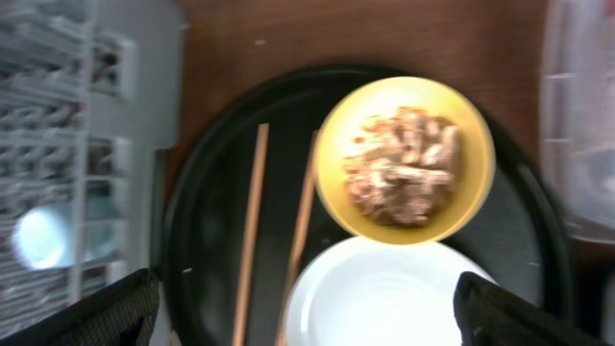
From the end effector fingertips to the bowl seen at column 391, row 92 it is 18.3 cm.
From the end effector fingertips to the shallow black tray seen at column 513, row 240 it is 20.9 cm.
From the end effector fingertips to the plate seen at column 370, row 299 it is 19.7 cm.
